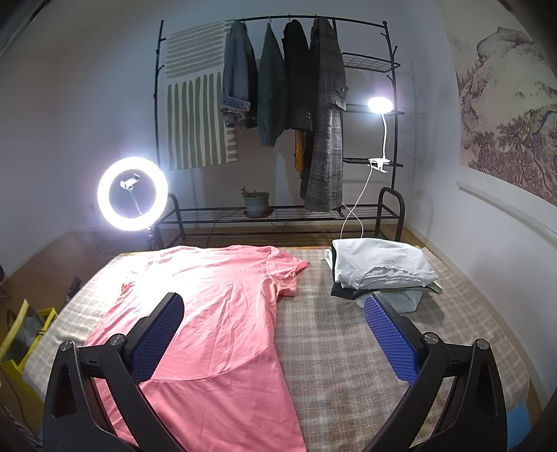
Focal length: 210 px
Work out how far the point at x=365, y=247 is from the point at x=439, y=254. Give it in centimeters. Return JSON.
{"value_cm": 102.9}

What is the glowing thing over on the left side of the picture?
A ring light

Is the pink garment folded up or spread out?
It is spread out flat on the bed.

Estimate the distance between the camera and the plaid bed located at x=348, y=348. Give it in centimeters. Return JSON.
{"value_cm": 31.9}

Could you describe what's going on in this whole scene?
A bed with a checked cover stands in a white-walled room, with a pink garment laid across it and a pile of folded fabric to the right. Behind it, clothes hang from a black metal rack that also holds a potted plant, and two bright lights shine on either side. Dark gripper fingers with blue-purple pads reach in from the bottom of the view.

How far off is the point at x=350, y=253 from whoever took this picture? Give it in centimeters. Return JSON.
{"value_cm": 49.5}

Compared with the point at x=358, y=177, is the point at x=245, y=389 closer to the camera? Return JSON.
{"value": true}

